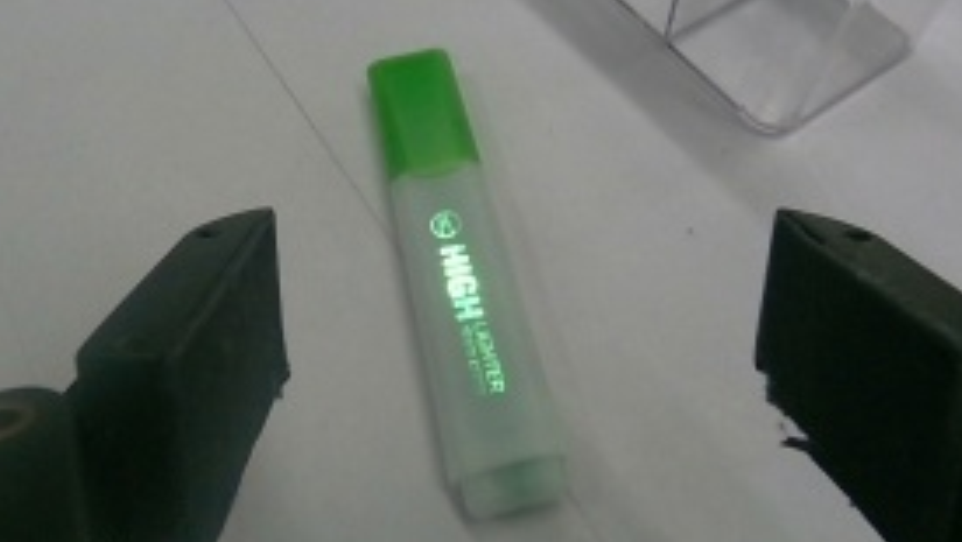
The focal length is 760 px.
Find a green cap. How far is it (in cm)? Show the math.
Location: (411, 82)
Edge pixels: (380, 124), (462, 104)
Span in the image = sqrt((462 - 380)^2 + (124 - 104)^2) = 84 px
Real span ≈ 2.2 cm
Distance from the camera = focal length * real span / span in the image = 760 * 2.2 / 84 = 19.9 cm
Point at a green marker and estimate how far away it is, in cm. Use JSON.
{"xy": [487, 382], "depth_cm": 16.2}
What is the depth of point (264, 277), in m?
0.09
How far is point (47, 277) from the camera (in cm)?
19.8
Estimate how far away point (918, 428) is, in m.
0.07
